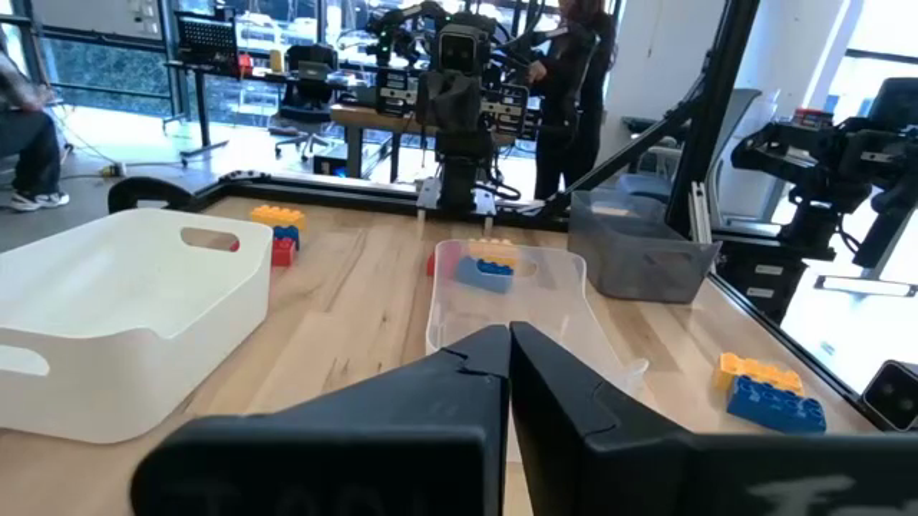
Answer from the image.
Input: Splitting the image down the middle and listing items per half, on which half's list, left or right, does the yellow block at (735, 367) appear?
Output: right
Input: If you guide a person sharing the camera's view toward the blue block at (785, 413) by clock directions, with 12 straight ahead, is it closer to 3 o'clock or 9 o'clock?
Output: 3 o'clock
